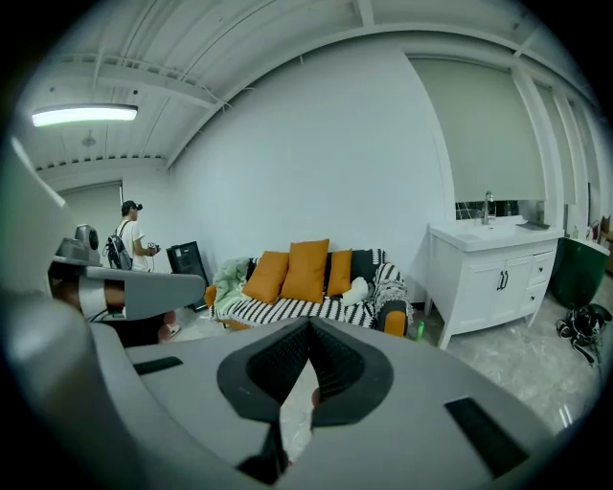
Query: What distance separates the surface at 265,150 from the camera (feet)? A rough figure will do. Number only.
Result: 4
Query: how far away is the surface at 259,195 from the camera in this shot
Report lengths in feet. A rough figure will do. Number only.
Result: 5
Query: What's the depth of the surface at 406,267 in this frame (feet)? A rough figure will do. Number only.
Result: 4
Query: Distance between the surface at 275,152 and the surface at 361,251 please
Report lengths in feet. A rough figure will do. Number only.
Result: 4
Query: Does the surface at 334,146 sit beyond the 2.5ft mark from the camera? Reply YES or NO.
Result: YES
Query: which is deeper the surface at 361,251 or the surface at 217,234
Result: surface at 217,234
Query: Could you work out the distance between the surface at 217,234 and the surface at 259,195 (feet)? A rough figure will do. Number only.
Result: 3
